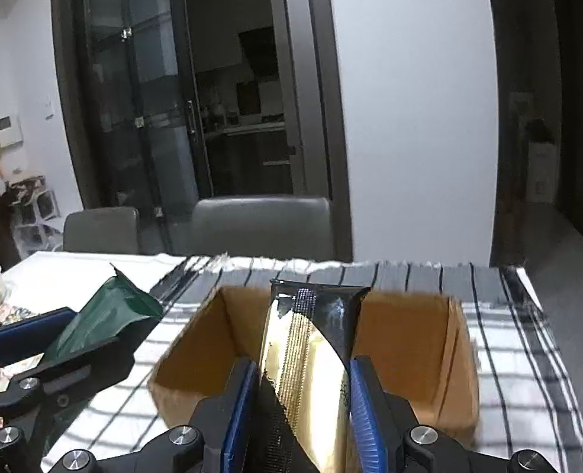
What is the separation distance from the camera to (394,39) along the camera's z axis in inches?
45.39

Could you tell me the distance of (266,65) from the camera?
3470 mm

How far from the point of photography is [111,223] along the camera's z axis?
37.50 inches

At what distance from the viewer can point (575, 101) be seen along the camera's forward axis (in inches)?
86.83

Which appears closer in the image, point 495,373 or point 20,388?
point 20,388

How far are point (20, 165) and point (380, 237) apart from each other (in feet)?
7.517

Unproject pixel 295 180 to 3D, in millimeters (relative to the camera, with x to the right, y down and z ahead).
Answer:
(17, -279, 1787)

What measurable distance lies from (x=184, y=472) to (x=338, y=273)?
24.54 inches

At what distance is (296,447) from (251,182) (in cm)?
372.1

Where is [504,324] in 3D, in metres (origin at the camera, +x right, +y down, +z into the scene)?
(0.316, 0.126, 0.463)

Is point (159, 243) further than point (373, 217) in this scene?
Yes

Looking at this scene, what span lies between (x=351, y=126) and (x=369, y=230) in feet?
1.416

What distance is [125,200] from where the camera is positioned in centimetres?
198.9

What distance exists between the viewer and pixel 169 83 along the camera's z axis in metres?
1.611

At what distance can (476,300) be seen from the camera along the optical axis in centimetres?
53.3

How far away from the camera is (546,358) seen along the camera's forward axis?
380 mm

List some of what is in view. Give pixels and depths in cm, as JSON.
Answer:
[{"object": "green packet", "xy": [102, 317], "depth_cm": 14.8}]

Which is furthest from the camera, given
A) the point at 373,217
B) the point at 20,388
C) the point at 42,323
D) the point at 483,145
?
the point at 373,217
